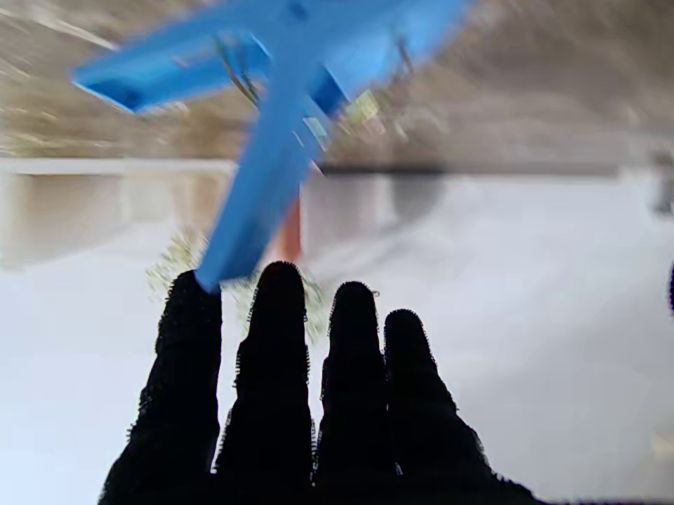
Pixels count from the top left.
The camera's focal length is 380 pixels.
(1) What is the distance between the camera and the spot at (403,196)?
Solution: Approximately 606 mm
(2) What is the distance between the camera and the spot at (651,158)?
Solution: Approximately 432 mm
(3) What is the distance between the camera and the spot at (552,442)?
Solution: Approximately 588 mm
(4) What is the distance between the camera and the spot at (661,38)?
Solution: Approximately 191 mm
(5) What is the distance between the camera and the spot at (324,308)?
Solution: Approximately 600 mm
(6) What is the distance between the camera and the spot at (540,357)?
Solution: Approximately 603 mm
